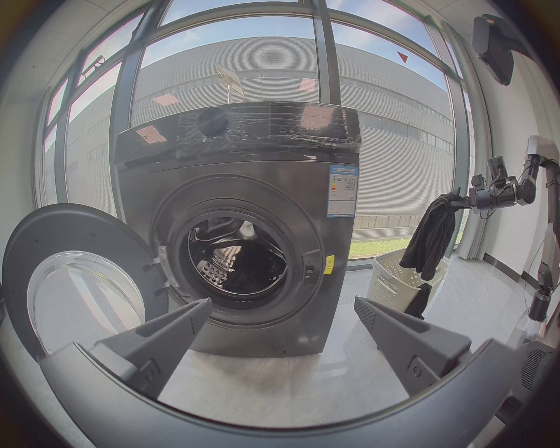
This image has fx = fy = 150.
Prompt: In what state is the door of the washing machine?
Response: Wide open

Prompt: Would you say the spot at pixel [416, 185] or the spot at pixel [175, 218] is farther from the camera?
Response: the spot at pixel [416, 185]

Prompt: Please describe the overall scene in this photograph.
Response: A dark front-loading washing machine stands before large windows in a bright room, with the jaws of a gripper visible in the foreground. To the right, a robotic arm holds a piece of black fabric over a light-coloured basket. A large building is visible outside through the glass.

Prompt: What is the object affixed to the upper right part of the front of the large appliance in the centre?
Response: A blue and white label

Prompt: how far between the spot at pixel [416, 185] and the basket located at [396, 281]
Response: 92.8 centimeters

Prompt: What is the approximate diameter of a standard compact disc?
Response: A standard compact disc is approximately 12 centimetres in diameter.

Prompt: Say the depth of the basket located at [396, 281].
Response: 45.0 centimeters

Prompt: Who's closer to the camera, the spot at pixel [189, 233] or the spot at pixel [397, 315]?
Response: the spot at pixel [397, 315]

